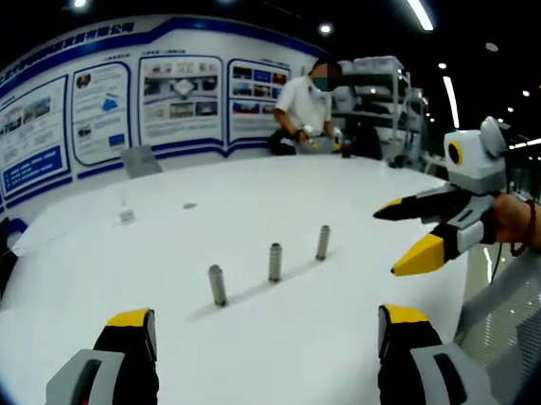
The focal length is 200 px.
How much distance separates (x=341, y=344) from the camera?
0.163 meters

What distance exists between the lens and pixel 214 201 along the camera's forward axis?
542 millimetres

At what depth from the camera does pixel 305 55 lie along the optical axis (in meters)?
2.491

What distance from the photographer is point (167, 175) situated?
0.882 meters

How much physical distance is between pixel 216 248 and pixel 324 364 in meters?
0.252

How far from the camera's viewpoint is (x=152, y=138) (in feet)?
5.802

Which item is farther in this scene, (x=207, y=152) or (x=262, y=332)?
(x=207, y=152)

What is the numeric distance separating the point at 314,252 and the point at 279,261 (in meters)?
0.101

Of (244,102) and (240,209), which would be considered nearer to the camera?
(240,209)

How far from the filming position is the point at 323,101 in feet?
5.010

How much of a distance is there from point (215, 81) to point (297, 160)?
1556mm

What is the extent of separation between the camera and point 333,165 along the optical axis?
1133mm

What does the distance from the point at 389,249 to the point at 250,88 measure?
247.2cm

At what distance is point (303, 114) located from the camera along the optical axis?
147.8cm

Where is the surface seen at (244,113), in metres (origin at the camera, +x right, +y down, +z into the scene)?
(-0.312, -1.106, 2.301)

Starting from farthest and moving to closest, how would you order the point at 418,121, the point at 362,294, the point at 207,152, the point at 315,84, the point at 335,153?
the point at 418,121 > the point at 207,152 > the point at 335,153 > the point at 315,84 > the point at 362,294

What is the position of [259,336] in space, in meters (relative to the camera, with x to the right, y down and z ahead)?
(-0.010, 0.141, 0.176)
